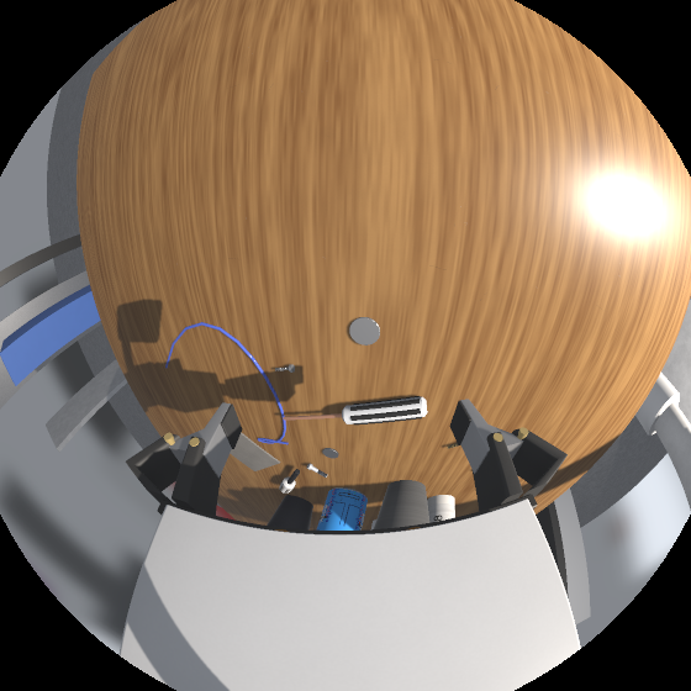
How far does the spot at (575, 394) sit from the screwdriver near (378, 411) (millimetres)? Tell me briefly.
Close to 215 mm.
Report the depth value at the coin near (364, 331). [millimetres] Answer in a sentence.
The coin near (364, 331) sits about 183 mm away.
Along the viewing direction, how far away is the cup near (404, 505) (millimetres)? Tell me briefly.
About 246 mm from the camera.
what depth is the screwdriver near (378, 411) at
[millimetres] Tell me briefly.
Close to 204 mm.
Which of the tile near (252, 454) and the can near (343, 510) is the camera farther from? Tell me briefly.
The tile, by depth.
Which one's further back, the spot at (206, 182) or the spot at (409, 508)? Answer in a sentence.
That would be the spot at (409, 508).
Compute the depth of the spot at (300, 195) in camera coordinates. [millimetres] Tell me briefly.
Estimated at 141 mm.
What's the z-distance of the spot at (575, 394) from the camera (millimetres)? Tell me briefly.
Around 163 mm.
